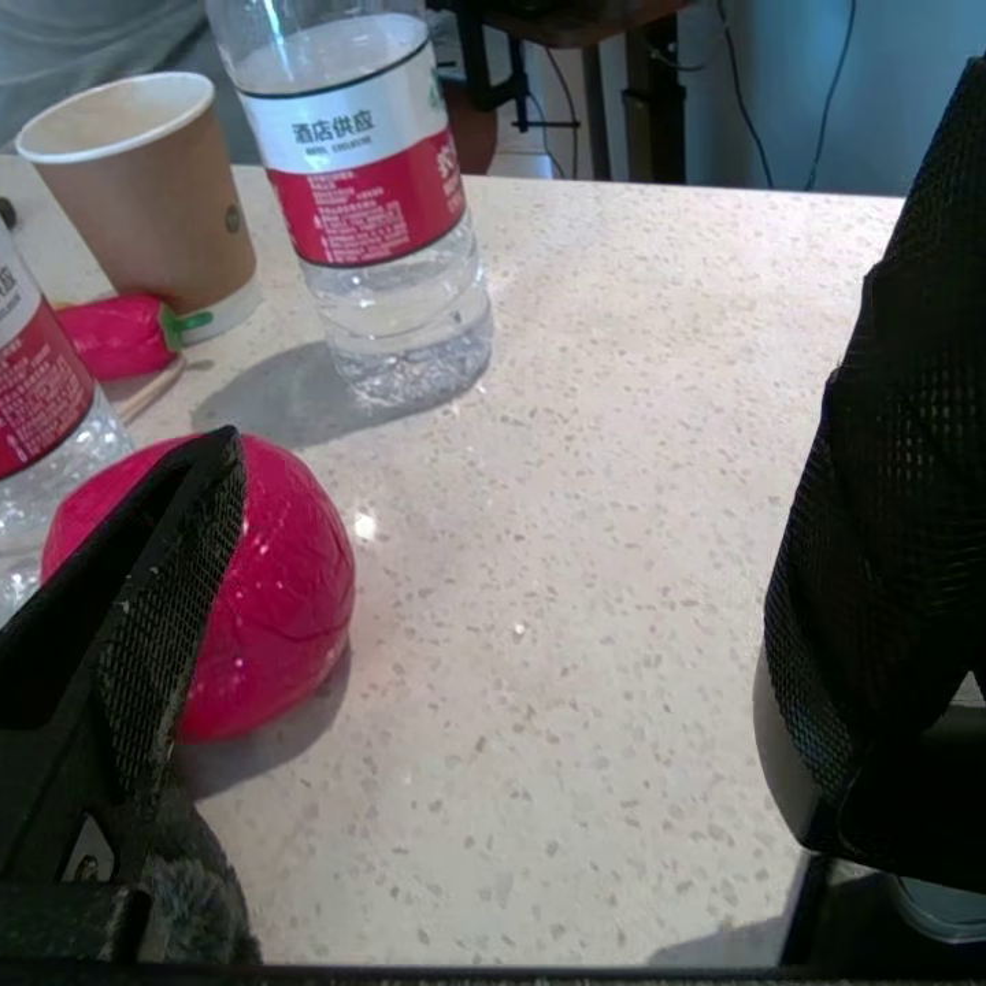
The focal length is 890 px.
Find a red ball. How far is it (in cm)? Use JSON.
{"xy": [277, 604], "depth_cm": 21.1}
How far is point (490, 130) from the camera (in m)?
1.02
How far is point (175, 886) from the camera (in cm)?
18.2
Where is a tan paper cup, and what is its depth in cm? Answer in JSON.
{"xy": [140, 191], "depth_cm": 34.6}
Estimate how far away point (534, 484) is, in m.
0.30
